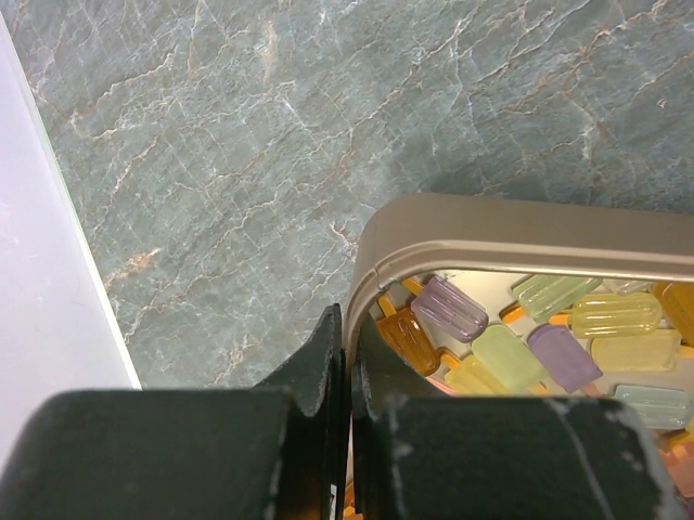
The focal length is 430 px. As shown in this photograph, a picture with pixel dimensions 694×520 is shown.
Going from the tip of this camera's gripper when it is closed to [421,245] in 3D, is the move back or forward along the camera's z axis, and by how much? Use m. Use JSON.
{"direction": "back", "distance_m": 0.049}

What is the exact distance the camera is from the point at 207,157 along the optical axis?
0.786 ft

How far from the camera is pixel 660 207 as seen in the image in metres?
0.16

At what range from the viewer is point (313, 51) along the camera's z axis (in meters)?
0.20

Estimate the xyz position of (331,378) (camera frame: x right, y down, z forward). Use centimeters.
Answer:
(-0.5, 2.4, 8.7)

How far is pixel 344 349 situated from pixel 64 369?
326mm

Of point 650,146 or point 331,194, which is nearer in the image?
point 650,146

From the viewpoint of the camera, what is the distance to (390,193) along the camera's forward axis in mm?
202

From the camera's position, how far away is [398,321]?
0.567 feet

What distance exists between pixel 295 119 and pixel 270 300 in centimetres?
10.2

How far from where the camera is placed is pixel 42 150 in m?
0.30

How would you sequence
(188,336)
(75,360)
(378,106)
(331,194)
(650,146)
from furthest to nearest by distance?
1. (75,360)
2. (188,336)
3. (331,194)
4. (378,106)
5. (650,146)

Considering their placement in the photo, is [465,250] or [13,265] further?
[13,265]

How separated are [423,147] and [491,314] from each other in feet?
0.26

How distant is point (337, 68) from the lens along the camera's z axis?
0.20m

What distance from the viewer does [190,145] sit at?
0.24 metres

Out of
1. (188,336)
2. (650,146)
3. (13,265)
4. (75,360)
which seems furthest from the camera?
(75,360)

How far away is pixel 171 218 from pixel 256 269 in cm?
6.6

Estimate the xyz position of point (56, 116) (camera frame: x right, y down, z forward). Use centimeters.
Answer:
(-19.8, -9.7, 28.1)

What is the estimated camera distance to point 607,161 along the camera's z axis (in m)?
0.16

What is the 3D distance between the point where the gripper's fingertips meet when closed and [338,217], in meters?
0.08

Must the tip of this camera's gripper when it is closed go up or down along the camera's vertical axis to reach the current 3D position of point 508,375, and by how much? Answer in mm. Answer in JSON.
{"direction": "down", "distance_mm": 29}

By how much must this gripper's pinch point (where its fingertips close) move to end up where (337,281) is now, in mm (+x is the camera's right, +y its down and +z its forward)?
(-7, -8, 77)

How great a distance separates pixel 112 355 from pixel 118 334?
0.02 metres

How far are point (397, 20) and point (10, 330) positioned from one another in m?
0.34

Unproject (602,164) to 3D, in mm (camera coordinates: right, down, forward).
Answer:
(97, -38, 164)

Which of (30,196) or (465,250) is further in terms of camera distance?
(30,196)
